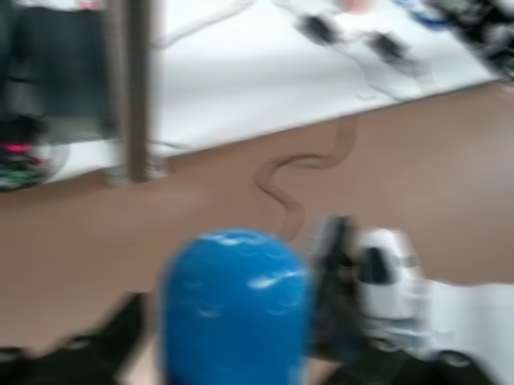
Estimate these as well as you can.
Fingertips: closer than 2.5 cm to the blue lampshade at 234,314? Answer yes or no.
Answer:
no
